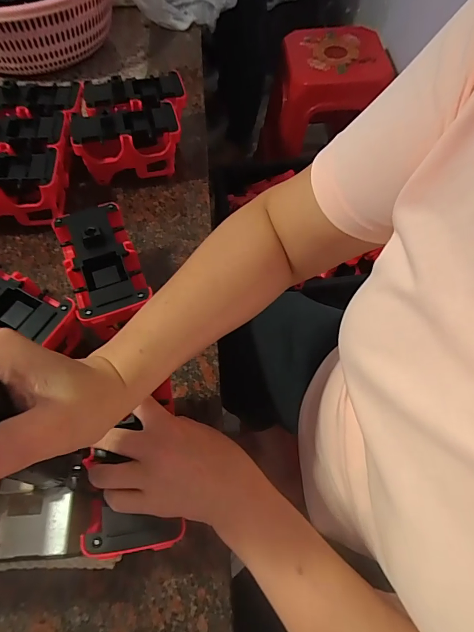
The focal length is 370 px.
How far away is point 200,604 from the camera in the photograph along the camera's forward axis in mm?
329

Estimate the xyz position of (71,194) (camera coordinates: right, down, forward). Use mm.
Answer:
(-276, -201, 598)

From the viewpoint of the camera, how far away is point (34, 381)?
0.172 meters

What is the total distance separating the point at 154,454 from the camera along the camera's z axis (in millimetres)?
278

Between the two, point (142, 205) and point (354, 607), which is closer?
point (354, 607)

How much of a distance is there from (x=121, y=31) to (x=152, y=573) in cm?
101.3

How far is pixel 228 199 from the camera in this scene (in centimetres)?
104.4

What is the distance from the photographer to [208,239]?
319 mm

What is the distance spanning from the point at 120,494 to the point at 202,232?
1.250ft

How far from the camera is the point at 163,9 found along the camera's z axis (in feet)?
2.648

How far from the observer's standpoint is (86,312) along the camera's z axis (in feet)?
1.215

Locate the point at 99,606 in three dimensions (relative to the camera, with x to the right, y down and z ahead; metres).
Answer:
(-0.124, 0.262, 0.320)

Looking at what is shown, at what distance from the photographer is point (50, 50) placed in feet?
2.206

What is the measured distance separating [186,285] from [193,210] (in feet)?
1.035

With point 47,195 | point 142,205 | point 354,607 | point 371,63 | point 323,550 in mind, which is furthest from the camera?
point 371,63

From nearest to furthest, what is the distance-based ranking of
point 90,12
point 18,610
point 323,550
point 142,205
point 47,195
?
point 323,550 < point 18,610 < point 47,195 < point 142,205 < point 90,12

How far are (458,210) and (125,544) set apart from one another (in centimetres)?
30.9

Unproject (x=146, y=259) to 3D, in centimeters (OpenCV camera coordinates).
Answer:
(-13.1, -8.1, 51.9)

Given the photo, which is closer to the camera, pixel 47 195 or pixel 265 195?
pixel 265 195

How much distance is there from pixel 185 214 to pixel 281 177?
2.014 feet

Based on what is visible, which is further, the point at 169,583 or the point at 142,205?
the point at 142,205

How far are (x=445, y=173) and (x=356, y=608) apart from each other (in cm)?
25.8

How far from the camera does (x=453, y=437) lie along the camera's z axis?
0.609ft
